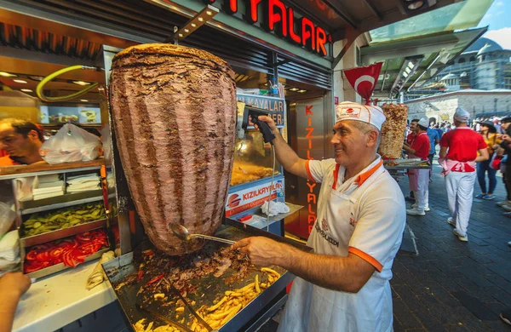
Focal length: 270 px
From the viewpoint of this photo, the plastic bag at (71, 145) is 1.3 m away.
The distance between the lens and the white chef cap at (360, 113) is 1.4 m.
